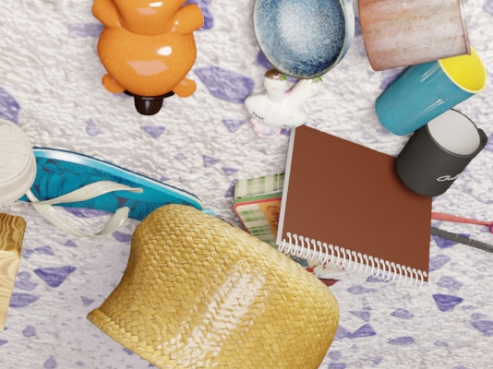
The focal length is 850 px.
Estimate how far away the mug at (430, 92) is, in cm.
97.7
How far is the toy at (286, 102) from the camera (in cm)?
101.2
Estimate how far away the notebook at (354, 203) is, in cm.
107.2
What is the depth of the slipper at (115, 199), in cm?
112.5
